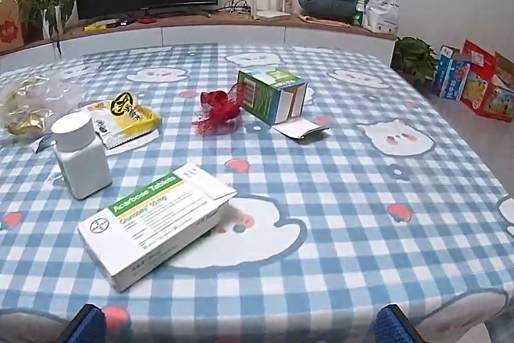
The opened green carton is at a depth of 0.361 m.
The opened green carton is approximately 0.090 m in width.
